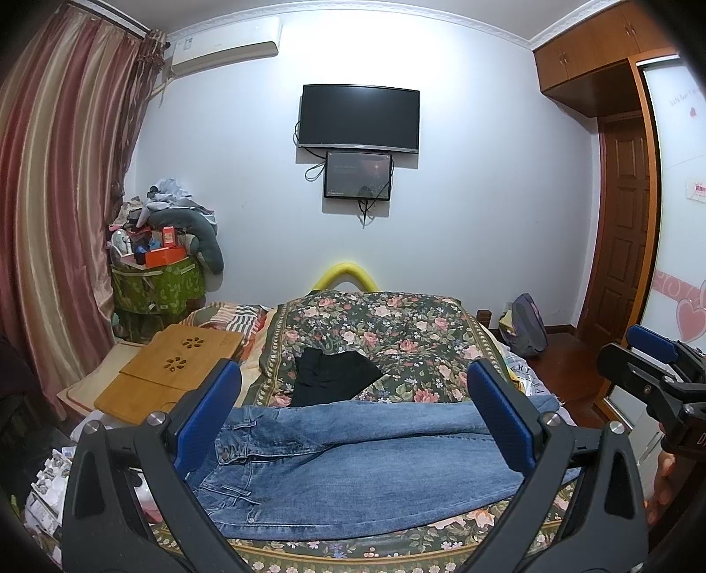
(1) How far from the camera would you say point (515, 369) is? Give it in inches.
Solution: About 27 inches
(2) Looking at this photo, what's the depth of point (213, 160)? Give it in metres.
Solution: About 1.50 metres
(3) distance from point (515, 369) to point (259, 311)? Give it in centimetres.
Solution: About 102 centimetres
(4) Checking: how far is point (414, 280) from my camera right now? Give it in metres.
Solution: About 1.79 metres
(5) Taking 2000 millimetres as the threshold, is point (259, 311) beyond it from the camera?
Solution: No
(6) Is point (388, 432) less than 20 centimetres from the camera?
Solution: No
